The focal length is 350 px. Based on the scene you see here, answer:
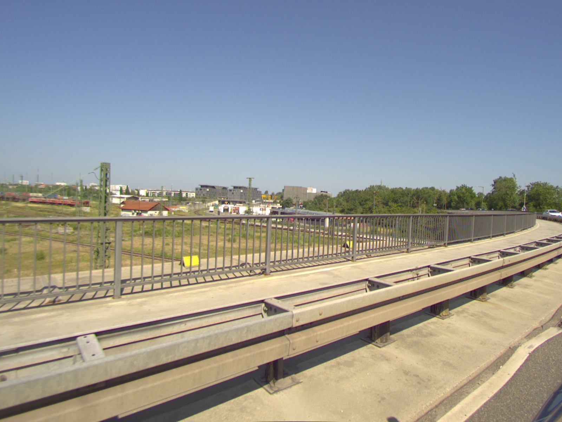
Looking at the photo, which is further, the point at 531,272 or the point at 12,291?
the point at 12,291

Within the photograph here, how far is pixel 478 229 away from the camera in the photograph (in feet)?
40.7

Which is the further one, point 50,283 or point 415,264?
point 50,283

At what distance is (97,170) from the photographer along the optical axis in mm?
19996

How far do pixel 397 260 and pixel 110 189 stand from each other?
1817cm

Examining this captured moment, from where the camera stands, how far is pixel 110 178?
2051 centimetres

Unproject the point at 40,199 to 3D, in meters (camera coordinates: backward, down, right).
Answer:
(-17.58, -0.56, -11.69)

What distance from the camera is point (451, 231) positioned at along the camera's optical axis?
1072 centimetres

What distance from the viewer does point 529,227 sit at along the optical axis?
20.3 m

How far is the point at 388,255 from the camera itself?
27.4ft

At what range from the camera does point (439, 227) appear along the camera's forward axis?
1020 centimetres

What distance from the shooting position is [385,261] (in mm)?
7654

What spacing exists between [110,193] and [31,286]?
2233 centimetres

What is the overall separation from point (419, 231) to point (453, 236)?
7.76 ft

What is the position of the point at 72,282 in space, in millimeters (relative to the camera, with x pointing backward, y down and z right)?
(-37580, 7205, -21724)

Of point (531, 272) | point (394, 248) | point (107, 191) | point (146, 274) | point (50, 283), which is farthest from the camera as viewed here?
point (146, 274)

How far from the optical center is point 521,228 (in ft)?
58.9

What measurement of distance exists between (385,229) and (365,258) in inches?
36.7

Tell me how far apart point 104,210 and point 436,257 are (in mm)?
18589

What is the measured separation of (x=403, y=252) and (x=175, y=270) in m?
39.8

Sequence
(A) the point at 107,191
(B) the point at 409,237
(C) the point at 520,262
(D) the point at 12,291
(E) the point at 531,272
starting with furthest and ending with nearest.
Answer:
(D) the point at 12,291 > (A) the point at 107,191 > (B) the point at 409,237 > (E) the point at 531,272 > (C) the point at 520,262

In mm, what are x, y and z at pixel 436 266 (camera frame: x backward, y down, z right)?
(-7394, 1143, 3374)

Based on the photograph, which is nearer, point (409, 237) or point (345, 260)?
point (345, 260)
